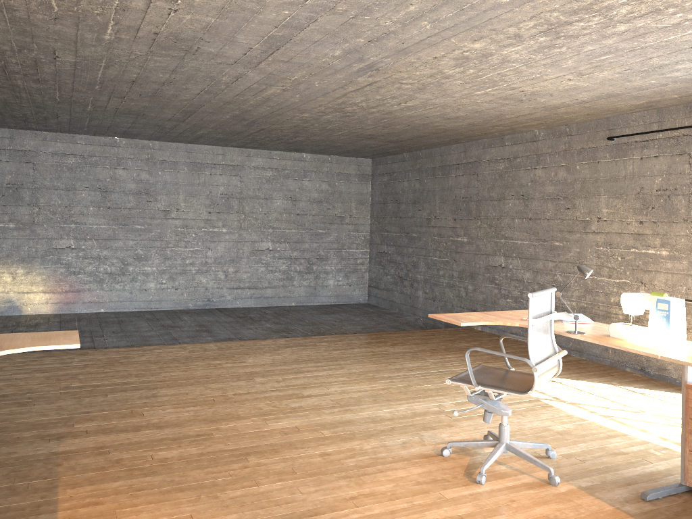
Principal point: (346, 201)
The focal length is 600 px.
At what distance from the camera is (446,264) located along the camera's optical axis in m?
8.57

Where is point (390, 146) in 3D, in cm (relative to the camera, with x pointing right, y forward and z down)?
(66, 895, -83)

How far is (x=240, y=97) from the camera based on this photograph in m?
5.69

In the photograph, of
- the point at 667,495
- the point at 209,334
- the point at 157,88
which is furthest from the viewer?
the point at 209,334

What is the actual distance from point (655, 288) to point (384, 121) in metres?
3.23

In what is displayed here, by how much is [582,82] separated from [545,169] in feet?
7.52

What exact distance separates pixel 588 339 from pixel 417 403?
1584mm

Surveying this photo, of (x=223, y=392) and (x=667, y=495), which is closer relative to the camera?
(x=667, y=495)

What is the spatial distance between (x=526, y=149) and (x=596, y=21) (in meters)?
3.96

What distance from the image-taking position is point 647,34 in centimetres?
351

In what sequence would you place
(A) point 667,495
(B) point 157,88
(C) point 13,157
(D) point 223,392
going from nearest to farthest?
1. (A) point 667,495
2. (D) point 223,392
3. (B) point 157,88
4. (C) point 13,157

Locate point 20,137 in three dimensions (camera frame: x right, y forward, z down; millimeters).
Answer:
(-4578, 8392, -901)

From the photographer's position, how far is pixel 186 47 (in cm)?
408

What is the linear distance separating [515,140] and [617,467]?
181 inches

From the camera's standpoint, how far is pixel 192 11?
335 centimetres

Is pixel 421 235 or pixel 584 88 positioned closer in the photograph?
pixel 584 88

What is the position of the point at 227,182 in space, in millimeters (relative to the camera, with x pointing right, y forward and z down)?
(-1919, 9650, -314)

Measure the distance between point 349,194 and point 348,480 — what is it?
762 cm

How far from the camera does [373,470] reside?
3.27 m

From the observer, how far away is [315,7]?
3227 millimetres

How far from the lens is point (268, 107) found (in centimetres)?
617

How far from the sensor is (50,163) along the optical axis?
8.55m

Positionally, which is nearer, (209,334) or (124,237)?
(209,334)
